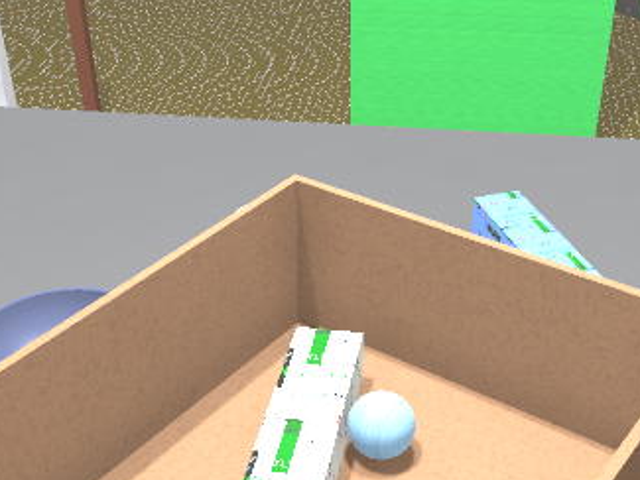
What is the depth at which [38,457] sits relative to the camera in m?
0.58

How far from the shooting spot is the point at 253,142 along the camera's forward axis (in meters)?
1.03

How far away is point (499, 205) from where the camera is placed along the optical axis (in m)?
0.83

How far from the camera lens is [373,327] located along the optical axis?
0.73 m

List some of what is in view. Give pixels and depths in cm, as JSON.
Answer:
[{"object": "box", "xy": [296, 463], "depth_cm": 58.3}, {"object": "ball", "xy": [381, 425], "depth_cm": 61.4}]

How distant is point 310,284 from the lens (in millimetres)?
748

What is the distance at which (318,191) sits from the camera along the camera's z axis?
70.2cm

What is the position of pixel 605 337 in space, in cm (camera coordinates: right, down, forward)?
(17.0, 5.8, 60.9)

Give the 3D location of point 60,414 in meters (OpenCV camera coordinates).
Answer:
(-0.148, 0.100, 0.583)

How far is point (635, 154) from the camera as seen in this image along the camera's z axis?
1.00 m

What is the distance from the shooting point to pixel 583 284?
60.3cm
